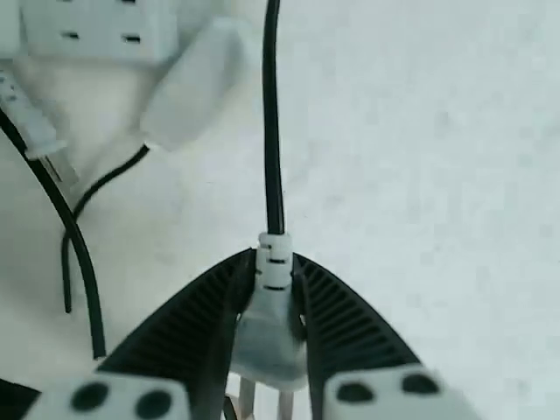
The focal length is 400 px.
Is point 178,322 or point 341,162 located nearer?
point 178,322

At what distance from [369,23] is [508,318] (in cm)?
16.3

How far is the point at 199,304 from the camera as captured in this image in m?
0.105

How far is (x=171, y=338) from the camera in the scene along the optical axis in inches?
3.64

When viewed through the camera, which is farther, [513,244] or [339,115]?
[513,244]

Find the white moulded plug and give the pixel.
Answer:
[267, 338]

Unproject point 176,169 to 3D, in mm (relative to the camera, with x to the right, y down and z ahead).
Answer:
(-44, -15, 177)

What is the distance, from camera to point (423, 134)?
16.3 centimetres

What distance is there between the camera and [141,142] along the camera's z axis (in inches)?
6.76

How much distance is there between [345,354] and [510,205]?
130 mm

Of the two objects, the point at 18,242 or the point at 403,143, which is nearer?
the point at 403,143

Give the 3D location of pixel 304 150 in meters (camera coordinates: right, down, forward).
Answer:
(0.012, -0.023, 0.169)

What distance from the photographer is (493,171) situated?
170 mm

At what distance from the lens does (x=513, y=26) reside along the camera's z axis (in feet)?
0.473

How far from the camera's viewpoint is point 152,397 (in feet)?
0.242

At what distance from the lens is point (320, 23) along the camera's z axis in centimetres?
14.5

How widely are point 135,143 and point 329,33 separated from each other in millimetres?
92

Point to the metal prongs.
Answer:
(248, 404)

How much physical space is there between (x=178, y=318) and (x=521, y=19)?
0.154 metres
